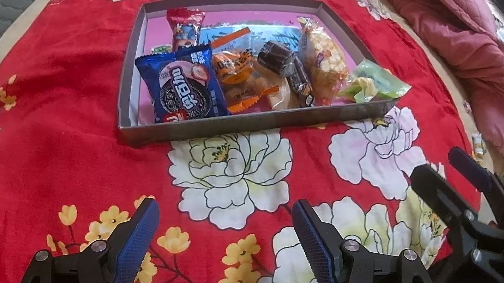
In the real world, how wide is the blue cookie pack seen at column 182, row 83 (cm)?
5.4 cm
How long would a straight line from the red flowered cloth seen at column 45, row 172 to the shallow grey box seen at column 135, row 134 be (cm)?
10.6 cm
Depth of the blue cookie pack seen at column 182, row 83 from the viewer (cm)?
16.2 cm
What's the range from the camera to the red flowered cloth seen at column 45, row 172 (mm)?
152 mm
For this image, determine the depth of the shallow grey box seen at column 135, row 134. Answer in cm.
16.5 cm
